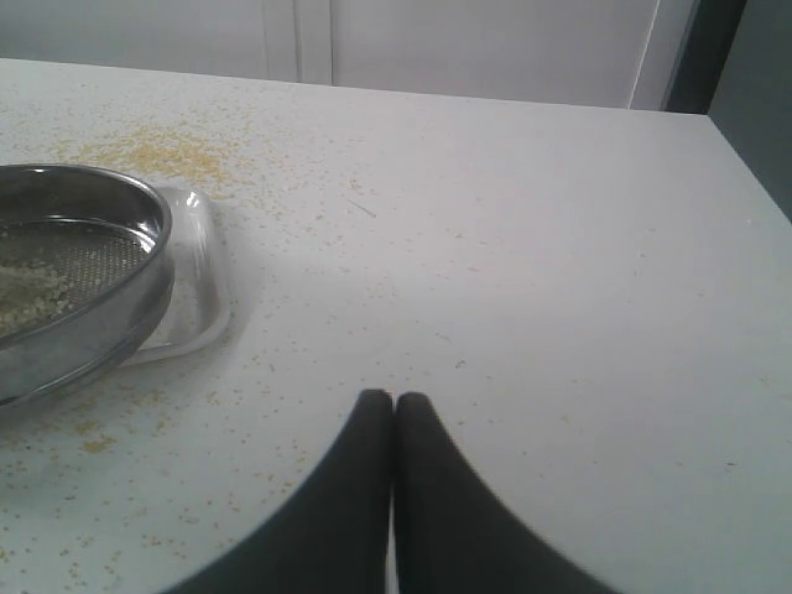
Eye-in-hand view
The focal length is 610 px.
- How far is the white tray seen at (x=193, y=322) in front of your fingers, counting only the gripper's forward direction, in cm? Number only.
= 24.0
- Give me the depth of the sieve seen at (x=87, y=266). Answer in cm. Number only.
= 40.0
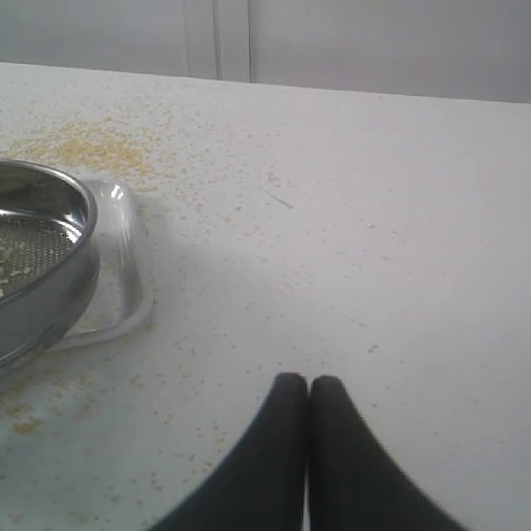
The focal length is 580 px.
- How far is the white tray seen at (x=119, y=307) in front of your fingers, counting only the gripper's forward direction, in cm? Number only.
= 24.3
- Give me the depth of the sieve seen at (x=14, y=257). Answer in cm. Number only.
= 40.0
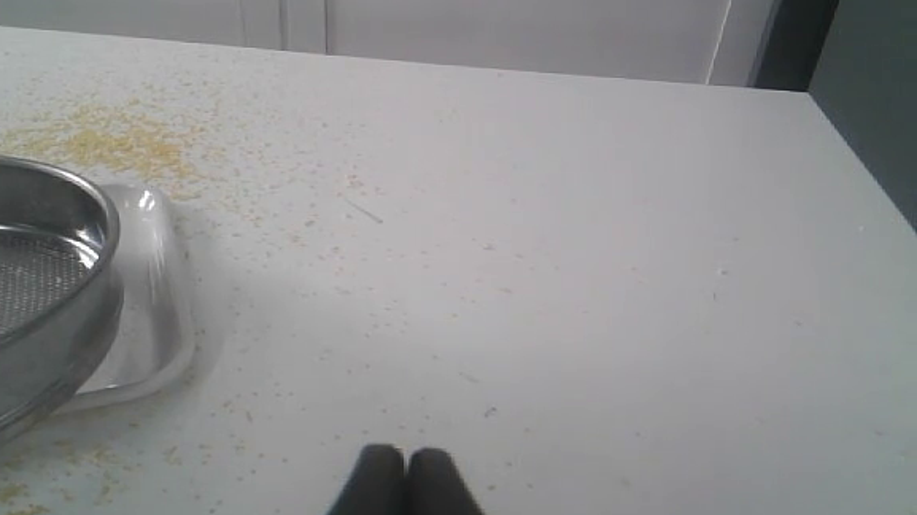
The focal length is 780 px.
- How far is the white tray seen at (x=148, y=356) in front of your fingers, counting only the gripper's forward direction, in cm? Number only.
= 24.1
